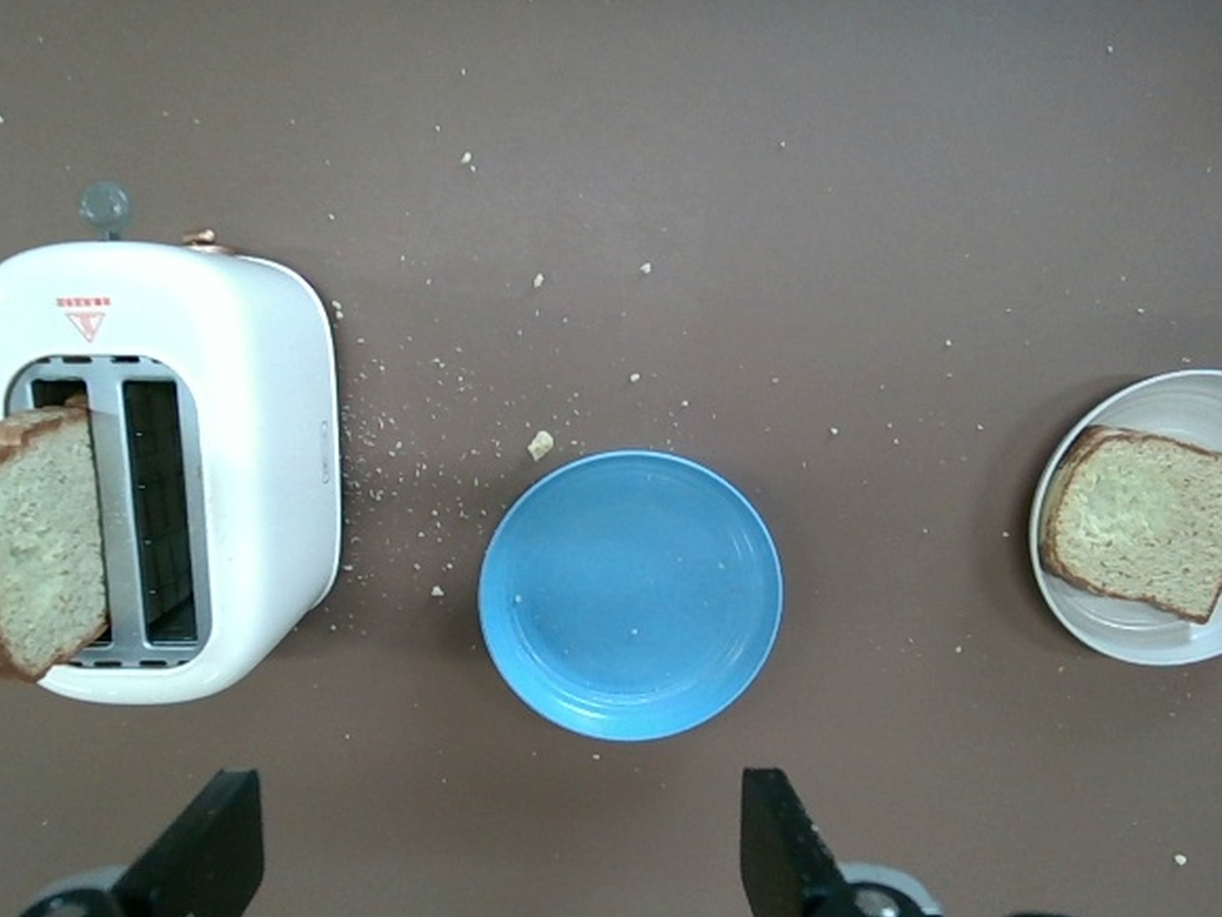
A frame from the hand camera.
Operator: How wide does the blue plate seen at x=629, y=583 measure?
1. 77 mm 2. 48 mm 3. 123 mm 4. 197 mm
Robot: 4. 197 mm
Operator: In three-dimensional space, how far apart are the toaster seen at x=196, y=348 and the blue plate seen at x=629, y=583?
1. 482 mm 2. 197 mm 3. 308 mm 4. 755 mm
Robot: 3. 308 mm
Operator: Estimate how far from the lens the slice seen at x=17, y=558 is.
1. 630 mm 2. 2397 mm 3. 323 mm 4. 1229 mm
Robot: 3. 323 mm
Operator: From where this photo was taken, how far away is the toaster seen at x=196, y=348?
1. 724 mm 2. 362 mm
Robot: 2. 362 mm
